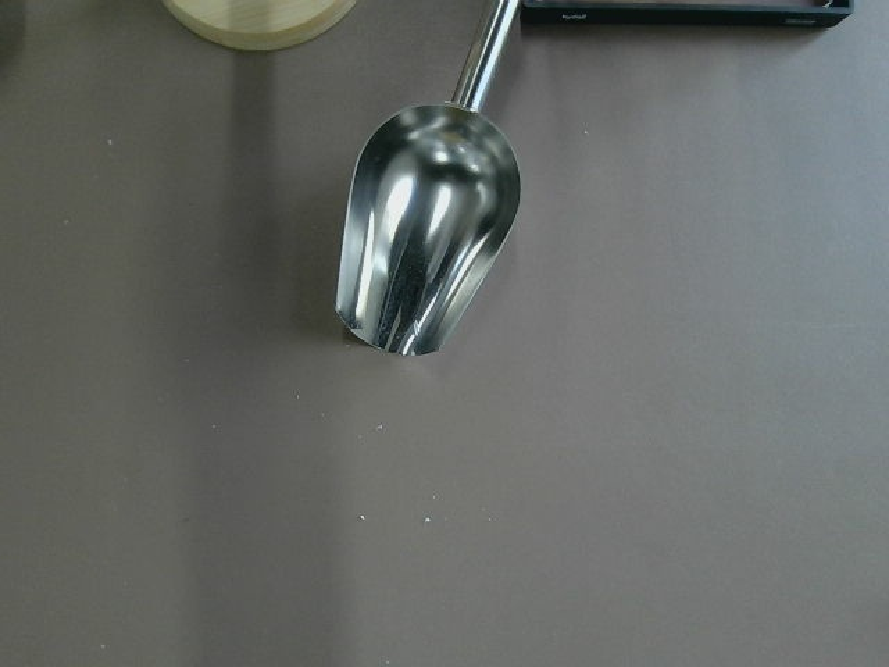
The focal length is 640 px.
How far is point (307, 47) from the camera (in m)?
0.411
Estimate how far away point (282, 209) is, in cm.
40.3
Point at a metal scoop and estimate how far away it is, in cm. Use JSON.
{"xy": [424, 264], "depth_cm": 38.0}
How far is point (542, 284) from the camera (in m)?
0.404
